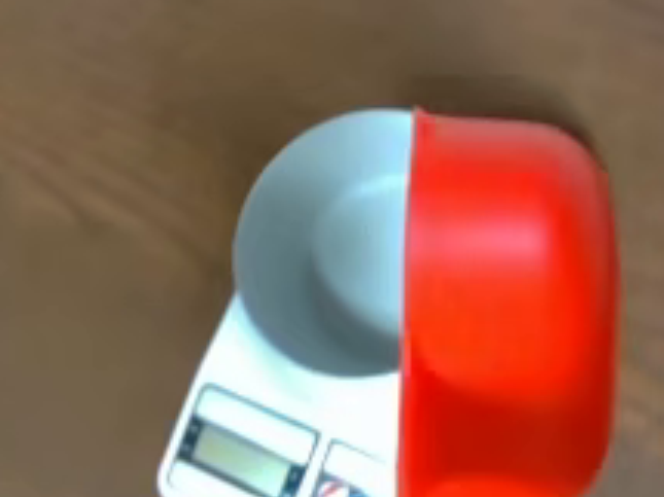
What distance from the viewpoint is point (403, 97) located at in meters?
0.54

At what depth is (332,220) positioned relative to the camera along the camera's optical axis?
476 mm

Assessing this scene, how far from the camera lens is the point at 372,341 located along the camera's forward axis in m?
0.46

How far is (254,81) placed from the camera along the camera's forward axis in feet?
1.87

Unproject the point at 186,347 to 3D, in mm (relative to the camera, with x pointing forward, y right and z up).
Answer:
(533, -75, -53)

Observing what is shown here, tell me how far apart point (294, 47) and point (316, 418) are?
21.4 centimetres

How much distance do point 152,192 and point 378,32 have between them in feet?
0.50

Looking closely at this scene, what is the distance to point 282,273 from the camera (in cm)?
46.2

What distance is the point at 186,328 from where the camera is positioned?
53.6 cm

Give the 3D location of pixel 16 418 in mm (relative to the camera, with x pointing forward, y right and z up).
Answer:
(554, -171, -94)

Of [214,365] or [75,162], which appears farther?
[75,162]

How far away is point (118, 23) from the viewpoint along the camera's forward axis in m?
0.61

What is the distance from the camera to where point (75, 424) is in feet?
1.77

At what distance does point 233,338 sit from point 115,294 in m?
0.09

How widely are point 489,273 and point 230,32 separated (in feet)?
1.67

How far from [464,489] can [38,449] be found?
0.48m

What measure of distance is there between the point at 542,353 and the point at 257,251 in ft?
1.17

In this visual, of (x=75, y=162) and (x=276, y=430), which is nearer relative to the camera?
(x=276, y=430)

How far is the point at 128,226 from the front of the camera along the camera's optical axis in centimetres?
56.9

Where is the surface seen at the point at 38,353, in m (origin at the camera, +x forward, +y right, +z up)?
(0.562, -0.161, -0.059)
